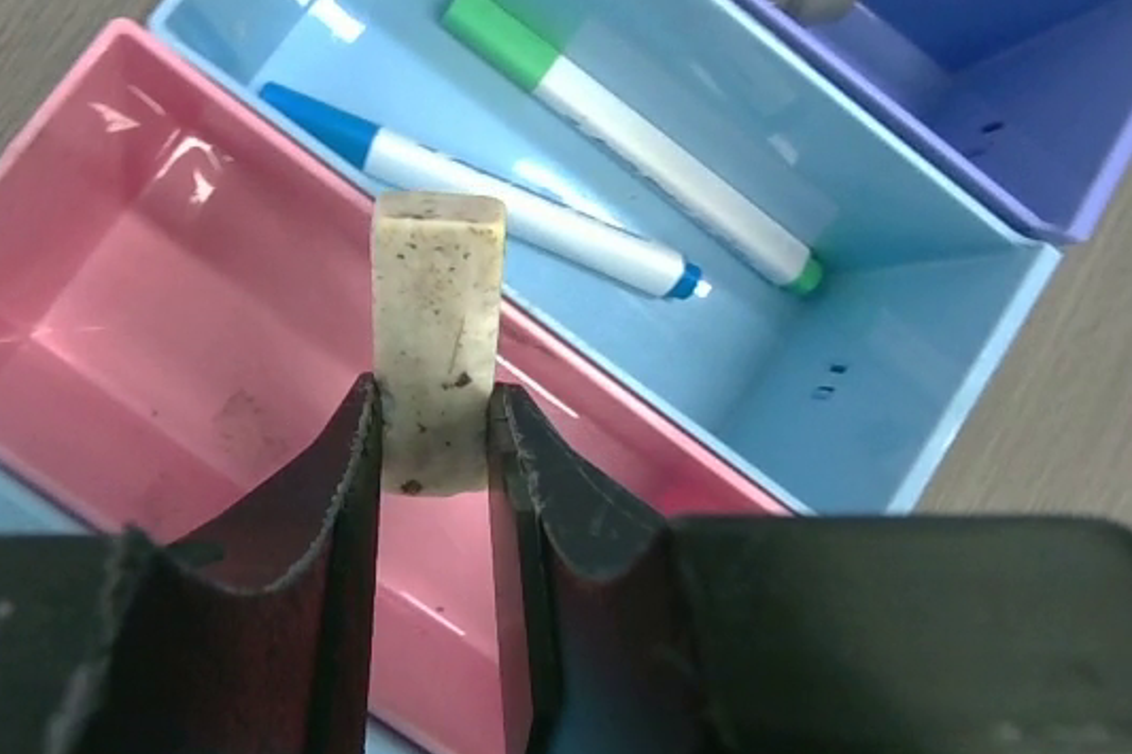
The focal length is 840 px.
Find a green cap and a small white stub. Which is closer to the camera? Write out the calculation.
Green cap: pixel (472, 18), depth ≈ 21.5 cm
Small white stub: pixel (434, 241), depth ≈ 12.5 cm
Depths: 12.5 < 21.5
Closer: small white stub
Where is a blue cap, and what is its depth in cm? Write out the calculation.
Location: (336, 128)
Edge pixels: (259, 92), (371, 148)
Apparent span = sqrt((371 - 259)^2 + (148 - 92)^2) = 125 px
Actual span ≈ 3.2 cm
Depth = focal length * actual span / apparent span = 840 * 3.2 / 125 = 21.5 cm
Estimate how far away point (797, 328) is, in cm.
22.7
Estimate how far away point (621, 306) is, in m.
0.226
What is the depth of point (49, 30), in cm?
21.2
